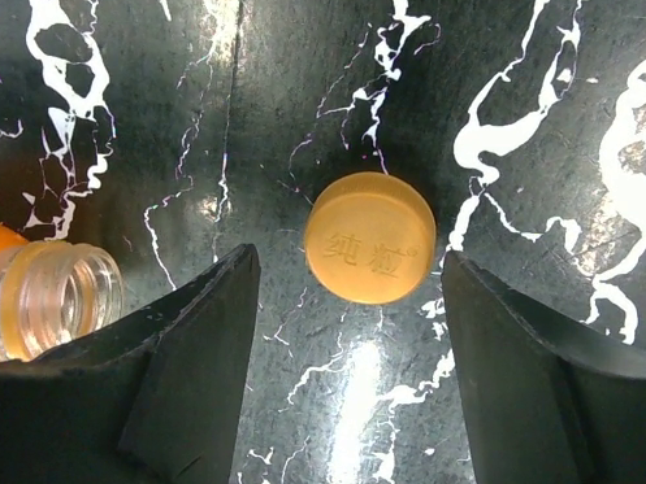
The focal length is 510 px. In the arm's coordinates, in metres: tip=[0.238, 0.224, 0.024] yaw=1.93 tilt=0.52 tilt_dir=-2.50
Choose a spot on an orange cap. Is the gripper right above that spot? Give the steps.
Orange cap: at (371, 230)
Going straight down, the gripper lands at: (346, 262)
Offset right in the picture ≈ 0.008 m
Offset up in the picture ≈ 0.012 m
Picture right, in the arm's axes = (cos(yaw), sin(yaw)) = (cos(1.93), sin(1.93)) = (-0.352, 0.936)
Picture up, in the arm's axes = (-sin(yaw), cos(yaw)) = (-0.936, -0.352)
Move = offset right × picture right + offset up × picture up = 0.008 × (-0.352, 0.936) + 0.012 × (-0.936, -0.352) = (-0.014, 0.003) m
Goal = tip + move = (0.238, 0.224) + (-0.014, 0.003) = (0.224, 0.227) m
Length of the move = √((-0.014)² + 0.003²) = 0.014 m
Lined up (within 0.02 m)? 0.014 < 0.02, so yes
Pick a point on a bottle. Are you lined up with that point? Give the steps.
Bottle: at (13, 297)
Going straight down, the gripper lands at: (346, 262)
Offset right in the picture ≈ -0.087 m
Offset up in the picture ≈ -0.002 m
Picture right, in the arm's axes = (cos(yaw), sin(yaw)) = (cos(1.93), sin(1.93)) = (-0.352, 0.936)
Picture up, in the arm's axes = (-sin(yaw), cos(yaw)) = (-0.936, -0.352)
Move = offset right × picture right + offset up × picture up = -0.087 × (-0.352, 0.936) + (-0.002) × (-0.936, -0.352) = (0.032, -0.081) m
Goal = tip + move = (0.238, 0.224) + (0.032, -0.081) = (0.270, 0.143) m
Length of the move = √(0.032² + (-0.081)²) = 0.087 m
Lined up (within 0.02 m)? 0.087 ≥ 0.02, so no
